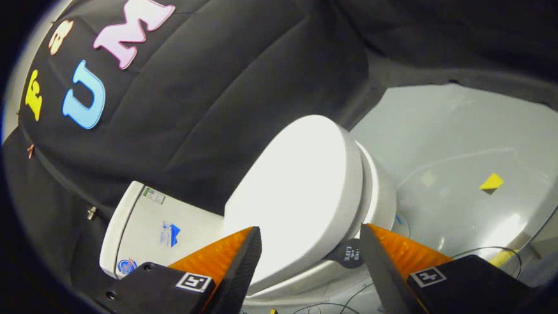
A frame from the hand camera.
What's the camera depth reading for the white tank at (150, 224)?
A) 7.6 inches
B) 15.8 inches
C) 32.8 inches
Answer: B
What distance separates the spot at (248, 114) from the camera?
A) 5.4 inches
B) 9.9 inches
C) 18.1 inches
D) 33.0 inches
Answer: D
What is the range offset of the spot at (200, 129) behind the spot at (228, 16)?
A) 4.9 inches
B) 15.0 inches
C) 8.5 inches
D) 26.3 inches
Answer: C
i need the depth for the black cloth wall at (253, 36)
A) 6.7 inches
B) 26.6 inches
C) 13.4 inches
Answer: B
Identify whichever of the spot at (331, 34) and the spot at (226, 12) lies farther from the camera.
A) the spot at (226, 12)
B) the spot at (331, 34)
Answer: B
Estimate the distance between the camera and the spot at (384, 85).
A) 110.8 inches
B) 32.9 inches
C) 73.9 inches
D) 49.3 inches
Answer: B
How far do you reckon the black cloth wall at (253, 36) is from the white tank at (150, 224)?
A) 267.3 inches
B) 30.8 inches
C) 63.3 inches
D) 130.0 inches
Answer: B
